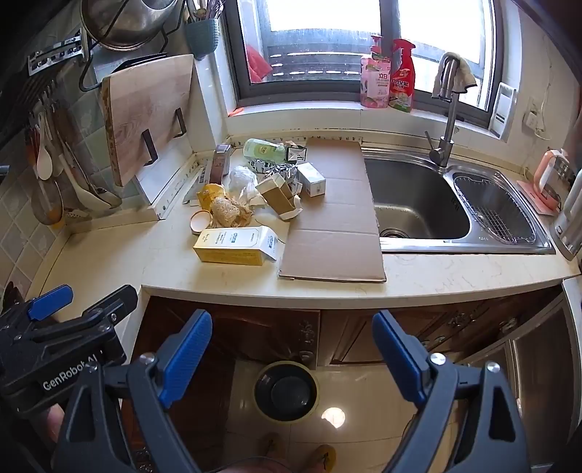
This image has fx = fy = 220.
Q: what depth is the surface at 190,144 at
A: ~0.600 meters.
Q: Find the real distance, not the image one, between the surface at 257,333 and the surface at 456,353.
A: ~1.042 meters.
Q: Which is at less depth: the surface at 216,217 or the surface at 456,353?
A: The surface at 216,217.
Q: Now find how far the surface at 174,141 is from the surface at 151,330.
A: ~0.502 meters.
Q: Please report the distance between the lens and the surface at 174,141.
A: ~0.519 meters.
Q: What's the distance from my viewpoint to the surface at 234,372?
A: ~0.906 meters.
